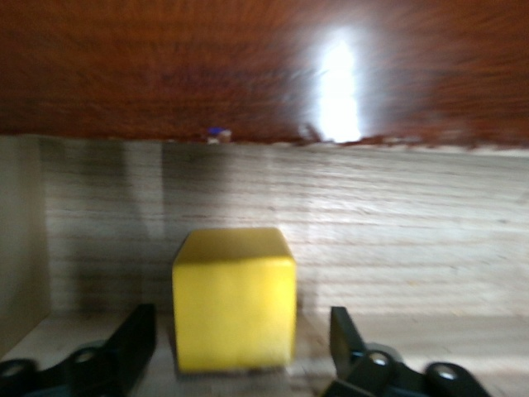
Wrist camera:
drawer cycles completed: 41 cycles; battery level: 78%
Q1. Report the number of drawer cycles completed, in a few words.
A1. 41 cycles

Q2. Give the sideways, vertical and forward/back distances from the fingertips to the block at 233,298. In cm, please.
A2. left: 0, up: 2, back: 3

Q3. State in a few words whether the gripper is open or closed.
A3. The gripper is open

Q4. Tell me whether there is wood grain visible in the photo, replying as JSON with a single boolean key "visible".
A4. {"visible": true}

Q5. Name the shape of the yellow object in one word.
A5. Cube

